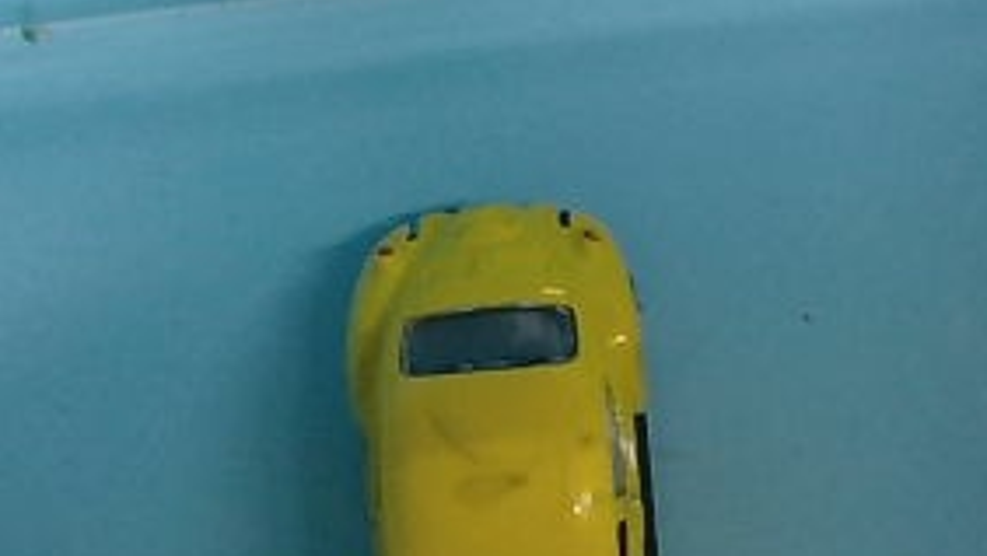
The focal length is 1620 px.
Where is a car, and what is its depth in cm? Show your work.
Position in the image: (495, 316)
Edges: (374, 546), (653, 524)
Span in the image = √((653 - 374)² + (546 - 524)²) = 280 px
True span ≈ 4.4 cm
Distance = focal length · true span / span in the image = 1620 · 4.4 / 280 = 25.5 cm
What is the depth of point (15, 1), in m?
0.258
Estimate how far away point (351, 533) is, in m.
0.280
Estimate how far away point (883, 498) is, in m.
0.285
